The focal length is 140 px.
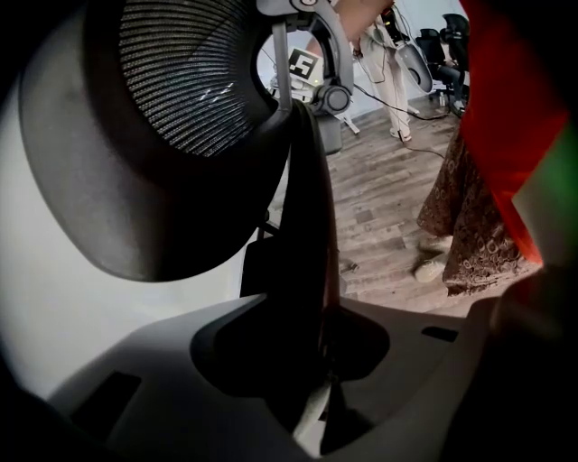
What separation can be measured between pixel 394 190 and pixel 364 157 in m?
0.56

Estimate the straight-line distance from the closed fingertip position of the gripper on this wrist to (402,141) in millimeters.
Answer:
1687

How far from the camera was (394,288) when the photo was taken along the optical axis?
68.5 cm

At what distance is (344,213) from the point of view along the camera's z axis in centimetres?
112.1

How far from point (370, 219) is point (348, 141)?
1.24 m

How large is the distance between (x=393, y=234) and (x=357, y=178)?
661 millimetres

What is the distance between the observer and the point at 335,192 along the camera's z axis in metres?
1.28

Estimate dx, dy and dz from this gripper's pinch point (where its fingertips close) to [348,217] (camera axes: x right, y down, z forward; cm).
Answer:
(49.4, -15.9, 97.5)

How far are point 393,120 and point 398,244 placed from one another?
1.26 m

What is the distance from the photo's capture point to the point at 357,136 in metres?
1.47

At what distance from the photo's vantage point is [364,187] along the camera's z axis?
43.91 inches

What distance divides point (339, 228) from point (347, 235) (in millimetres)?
98

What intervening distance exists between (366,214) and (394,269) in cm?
47.0

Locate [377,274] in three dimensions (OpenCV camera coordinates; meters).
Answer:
(0.586, 0.299, 0.783)

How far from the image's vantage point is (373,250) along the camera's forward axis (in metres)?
0.86

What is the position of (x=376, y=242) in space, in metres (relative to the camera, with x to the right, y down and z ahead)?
(0.626, 0.091, 0.872)

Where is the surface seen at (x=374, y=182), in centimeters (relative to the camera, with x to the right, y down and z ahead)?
(77.5, -42.4, 107.4)

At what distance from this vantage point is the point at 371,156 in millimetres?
1211

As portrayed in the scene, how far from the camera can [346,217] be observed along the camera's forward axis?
1093 mm

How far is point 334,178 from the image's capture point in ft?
4.48
